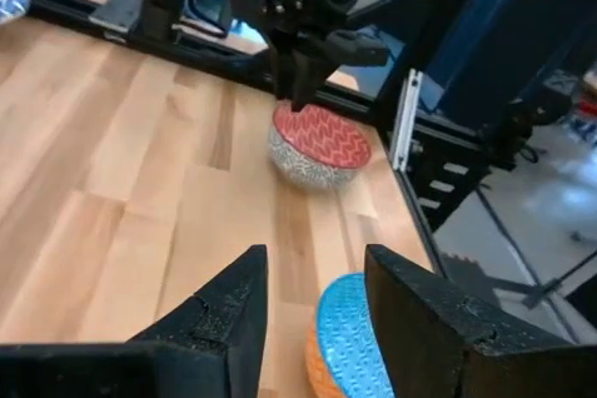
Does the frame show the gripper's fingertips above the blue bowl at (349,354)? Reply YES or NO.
YES.
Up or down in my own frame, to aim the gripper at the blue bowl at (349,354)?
Down.
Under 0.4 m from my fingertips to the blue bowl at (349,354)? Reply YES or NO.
YES.
